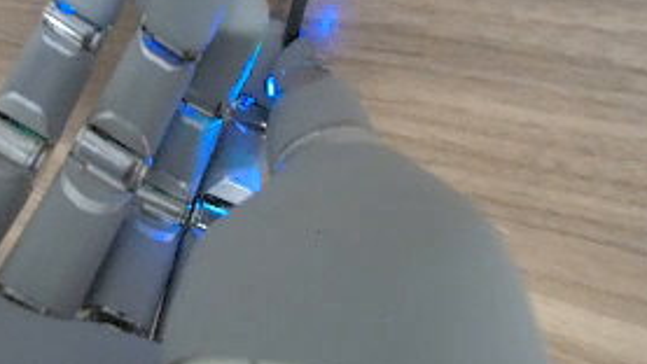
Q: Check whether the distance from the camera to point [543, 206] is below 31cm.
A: Yes.
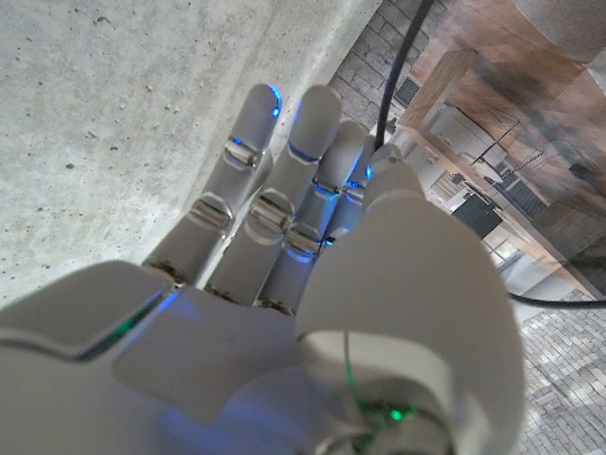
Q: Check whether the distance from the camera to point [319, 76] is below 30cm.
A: No.
